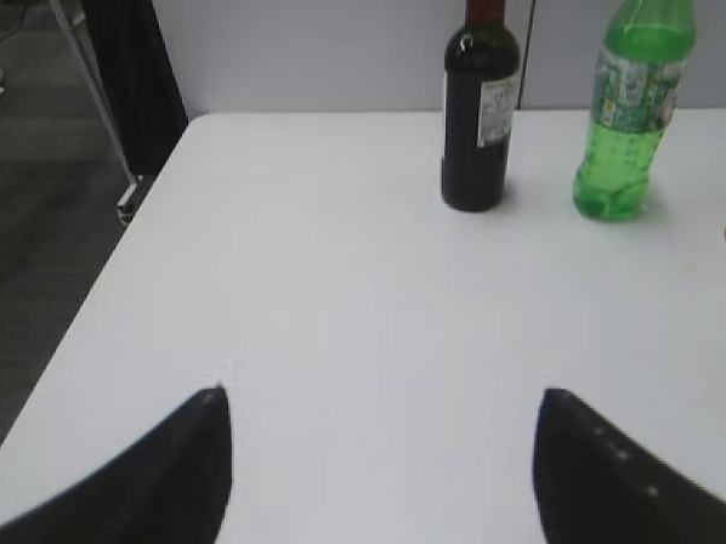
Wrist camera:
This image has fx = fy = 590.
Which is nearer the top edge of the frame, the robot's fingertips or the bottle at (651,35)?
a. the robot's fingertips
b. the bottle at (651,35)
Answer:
b.
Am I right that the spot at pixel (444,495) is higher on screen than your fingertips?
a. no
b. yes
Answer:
a.
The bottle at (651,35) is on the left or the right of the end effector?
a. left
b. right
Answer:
b.
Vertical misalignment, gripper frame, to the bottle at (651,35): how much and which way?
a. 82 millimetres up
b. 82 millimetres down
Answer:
a.
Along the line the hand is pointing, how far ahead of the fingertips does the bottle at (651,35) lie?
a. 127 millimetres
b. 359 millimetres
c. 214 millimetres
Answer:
b.
